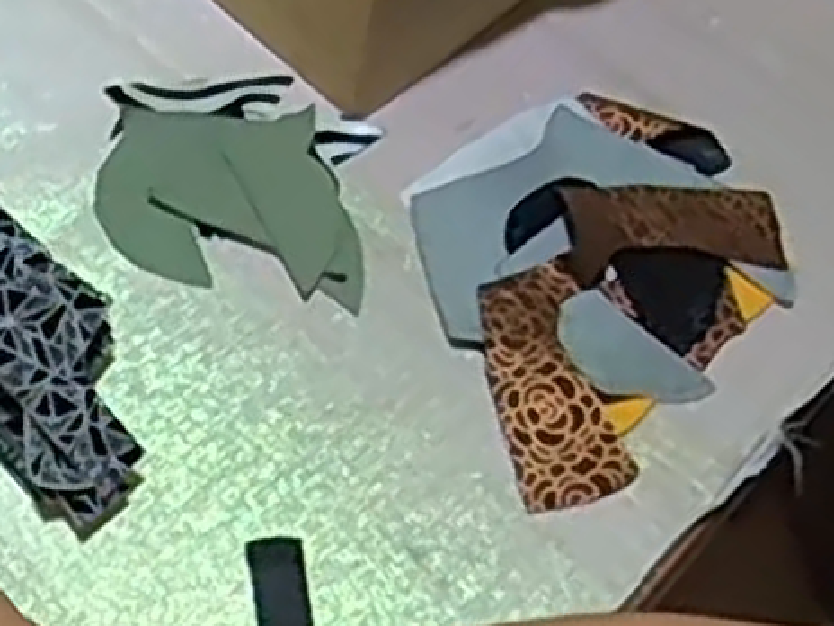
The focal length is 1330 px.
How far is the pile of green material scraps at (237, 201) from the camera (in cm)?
70.6
